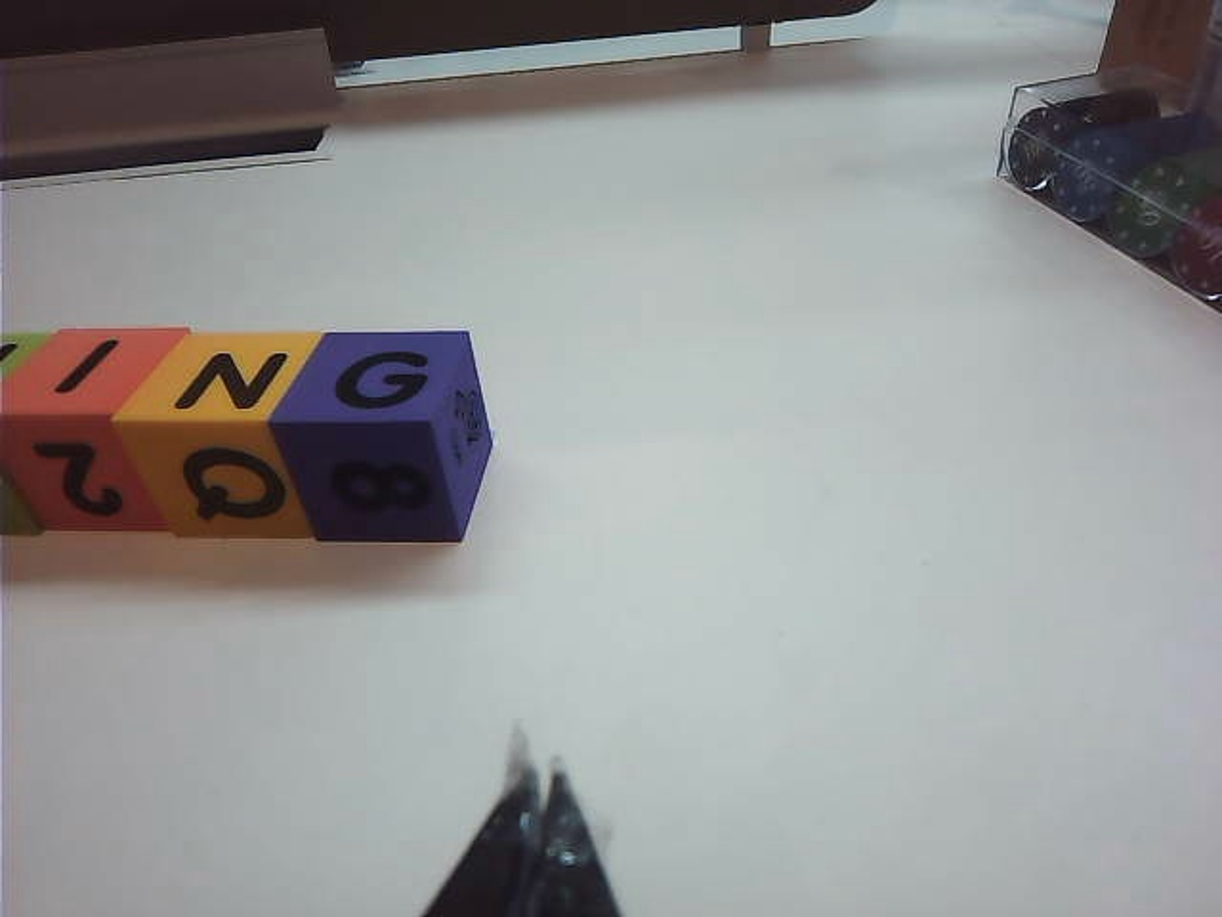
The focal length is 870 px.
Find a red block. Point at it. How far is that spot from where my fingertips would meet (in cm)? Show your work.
Where the fingertips would meet: pixel (540, 793), depth ≈ 9.6 cm
Red block: pixel (62, 447), depth ≈ 29.9 cm
Forward = object depth - fingertip depth = 29.9 - 9.6 = 20.3 cm
Right of the fingertips ≈ -18.3 cm
Down from the fingertips ≈ -4.0 cm
Distance = √(forward² + right² + down²) = √(20.3² + (-18.3)² + (-4.0)²) = 27.6 cm
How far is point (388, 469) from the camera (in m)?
0.291
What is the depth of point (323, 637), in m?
0.275
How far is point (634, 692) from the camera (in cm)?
25.0
